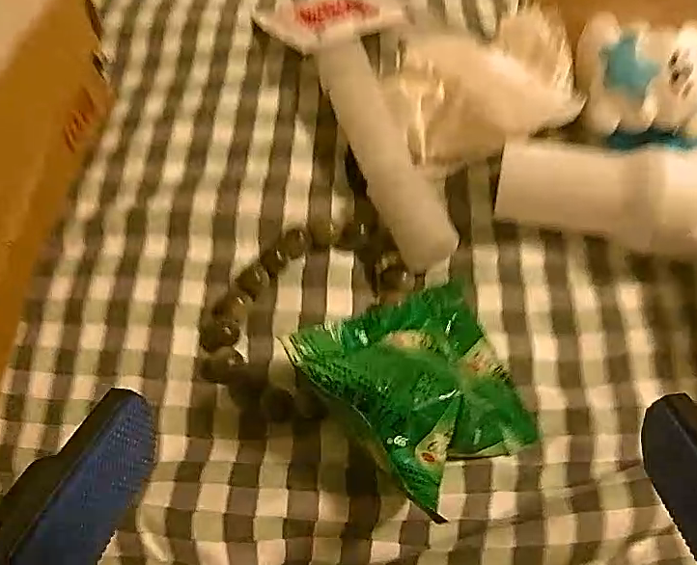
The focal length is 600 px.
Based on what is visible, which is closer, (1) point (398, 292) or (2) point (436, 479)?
(2) point (436, 479)

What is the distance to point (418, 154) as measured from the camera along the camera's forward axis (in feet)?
0.766

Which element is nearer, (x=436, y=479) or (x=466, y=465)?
(x=436, y=479)

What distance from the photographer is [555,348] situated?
19.9 centimetres

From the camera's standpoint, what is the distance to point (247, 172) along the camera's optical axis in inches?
9.52

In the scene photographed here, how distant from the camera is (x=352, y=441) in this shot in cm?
18.6

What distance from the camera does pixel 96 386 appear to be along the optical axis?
7.74 inches

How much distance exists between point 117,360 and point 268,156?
0.105 metres

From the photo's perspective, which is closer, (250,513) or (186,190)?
(250,513)

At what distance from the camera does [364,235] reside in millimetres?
225

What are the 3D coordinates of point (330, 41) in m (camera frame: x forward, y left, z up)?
(0.246, 0.009, 0.105)

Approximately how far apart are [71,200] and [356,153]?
12.4 cm

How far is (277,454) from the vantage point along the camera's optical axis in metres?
0.184

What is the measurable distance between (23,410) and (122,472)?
12.8 cm

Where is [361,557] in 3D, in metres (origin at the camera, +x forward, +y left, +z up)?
(0.167, -0.003, -0.084)

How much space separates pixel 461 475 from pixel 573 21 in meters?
0.189

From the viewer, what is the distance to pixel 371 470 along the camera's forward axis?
0.180 meters

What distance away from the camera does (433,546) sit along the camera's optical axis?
16.8 cm

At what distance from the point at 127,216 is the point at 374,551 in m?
0.157

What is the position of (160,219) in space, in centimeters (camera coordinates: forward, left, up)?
(22.9, 7.5, 2.4)

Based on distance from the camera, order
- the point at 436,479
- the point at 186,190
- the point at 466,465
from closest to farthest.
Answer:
the point at 436,479, the point at 466,465, the point at 186,190

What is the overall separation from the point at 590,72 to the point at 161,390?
0.664 feet

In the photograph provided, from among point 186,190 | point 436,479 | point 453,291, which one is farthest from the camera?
point 186,190
